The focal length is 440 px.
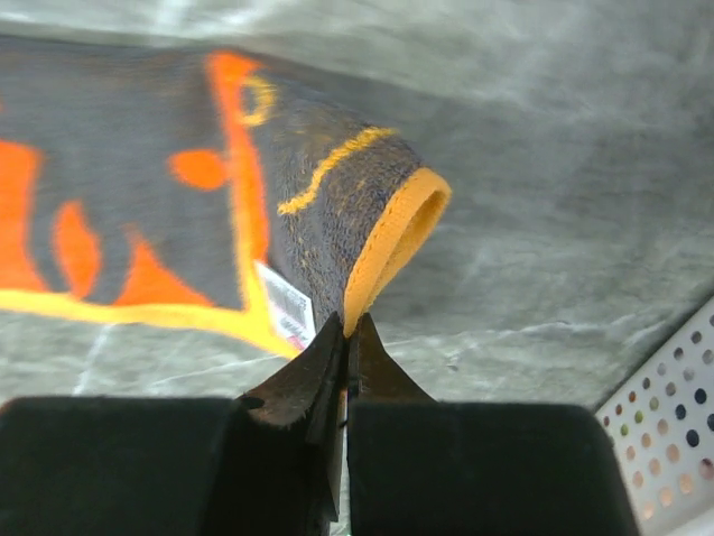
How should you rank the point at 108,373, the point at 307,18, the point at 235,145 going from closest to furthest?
the point at 307,18 < the point at 235,145 < the point at 108,373

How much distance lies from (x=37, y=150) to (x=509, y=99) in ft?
0.550

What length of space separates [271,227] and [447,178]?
0.069 metres

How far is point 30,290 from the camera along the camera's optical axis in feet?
0.667

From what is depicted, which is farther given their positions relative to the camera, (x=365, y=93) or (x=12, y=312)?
(x=12, y=312)

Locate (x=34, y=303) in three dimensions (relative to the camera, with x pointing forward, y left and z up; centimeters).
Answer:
(21.0, 15.3, -1.7)

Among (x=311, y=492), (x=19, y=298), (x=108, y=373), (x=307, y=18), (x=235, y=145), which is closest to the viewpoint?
(x=311, y=492)

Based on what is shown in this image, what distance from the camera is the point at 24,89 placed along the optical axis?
146 millimetres

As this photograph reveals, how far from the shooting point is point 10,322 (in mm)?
230

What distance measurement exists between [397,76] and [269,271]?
0.293 ft

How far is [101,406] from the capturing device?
1.35 inches

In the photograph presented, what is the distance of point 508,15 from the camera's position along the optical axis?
13.0 centimetres

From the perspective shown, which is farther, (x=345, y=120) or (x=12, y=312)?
(x=12, y=312)

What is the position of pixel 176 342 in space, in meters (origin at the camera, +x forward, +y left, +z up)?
(0.233, 0.095, -0.039)

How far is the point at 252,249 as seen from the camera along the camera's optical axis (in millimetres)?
182

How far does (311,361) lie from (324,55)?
98 millimetres

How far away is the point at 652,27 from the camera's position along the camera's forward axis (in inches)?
5.10

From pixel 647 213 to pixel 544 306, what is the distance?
5.8 cm

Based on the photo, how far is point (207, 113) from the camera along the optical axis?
0.150 metres

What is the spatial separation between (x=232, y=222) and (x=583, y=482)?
16.5 cm

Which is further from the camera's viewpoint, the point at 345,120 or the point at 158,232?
the point at 158,232

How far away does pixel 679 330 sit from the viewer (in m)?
0.196

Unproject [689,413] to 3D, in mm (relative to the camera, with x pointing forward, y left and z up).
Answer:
(171, -133, -58)
